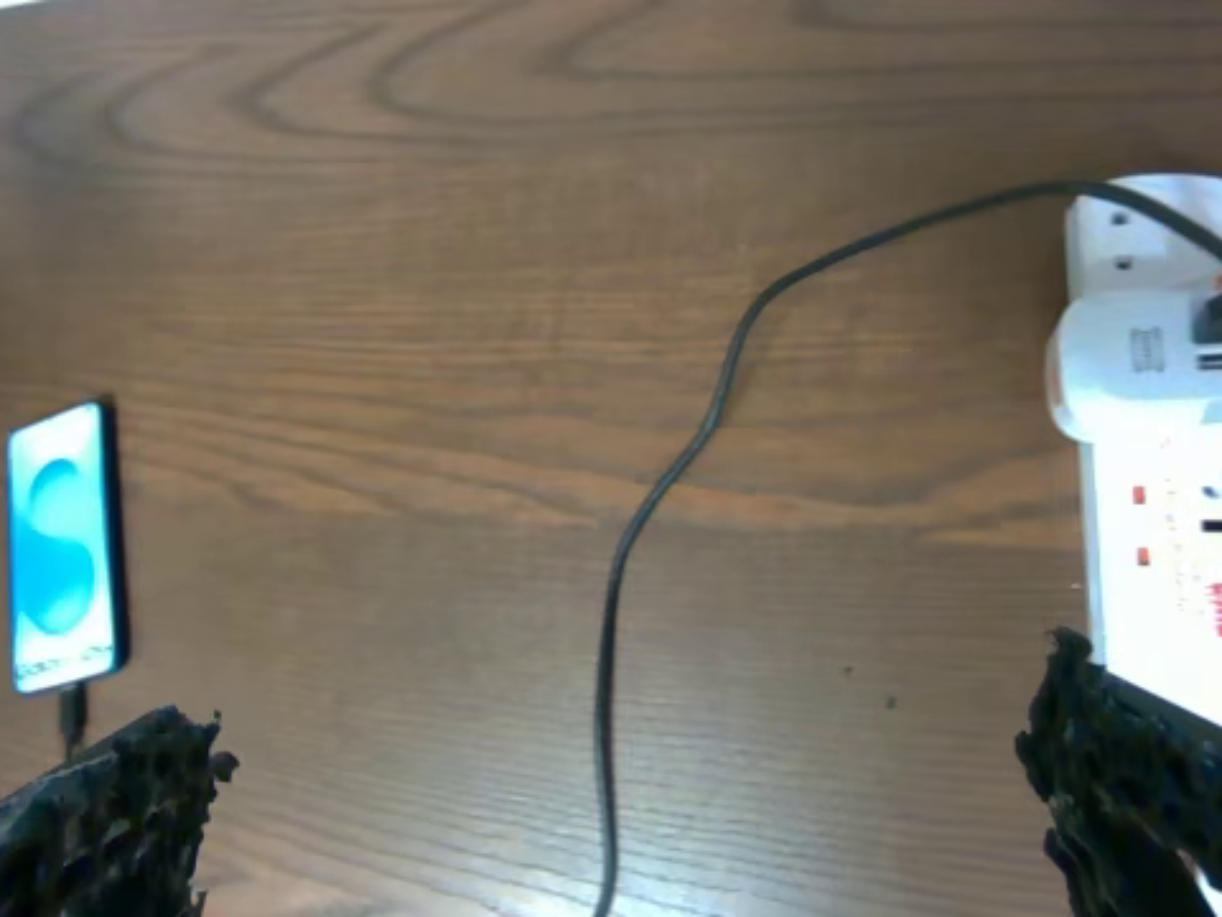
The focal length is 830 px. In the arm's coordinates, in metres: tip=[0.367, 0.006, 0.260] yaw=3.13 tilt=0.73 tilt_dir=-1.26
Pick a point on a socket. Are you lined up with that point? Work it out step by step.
Socket: at (1218, 551)
Spot straight below the gripper: (768, 696)
Gap right in the picture ~ 0.158 m
Gap up in the picture ~ 0.050 m
Picture right, in the arm's axes = (cos(yaw), sin(yaw)) = (cos(3.13), sin(3.13)) = (-1.000, 0.012)
Picture up, in the arm's axes = (-sin(yaw), cos(yaw)) = (-0.012, -1.000)
Move = gap right * picture right + gap up * picture up = 0.158 * (-1.000, 0.012) + 0.050 * (-0.012, -1.000) = (-0.159, -0.048) m
Target = tip + move = (0.367, 0.006) + (-0.159, -0.048) = (0.208, -0.042) m
Length of the move = sqrt((-0.159)**2 + (-0.048)**2) = 0.166 m
Lined up (within 0.02 m)? 0.166 >= 0.02, so no
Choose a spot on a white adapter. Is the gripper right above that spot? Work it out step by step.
White adapter: at (1157, 357)
Spot straight below the gripper: (768, 696)
Gap right in the picture ~ 0.140 m
Gap up in the picture ~ 0.112 m
Picture right, in the arm's axes = (cos(yaw), sin(yaw)) = (cos(3.13), sin(3.13)) = (-1.000, 0.012)
Picture up, in the arm's axes = (-sin(yaw), cos(yaw)) = (-0.012, -1.000)
Move = gap right * picture right + gap up * picture up = 0.140 * (-1.000, 0.012) + 0.112 * (-0.012, -1.000) = (-0.141, -0.110) m
Target = tip + move = (0.367, 0.006) + (-0.141, -0.110) = (0.226, -0.104) m
Length of the move = sqrt((-0.141)**2 + (-0.110)**2) = 0.179 m
Lined up (within 0.02 m)? 0.179 >= 0.02, so no
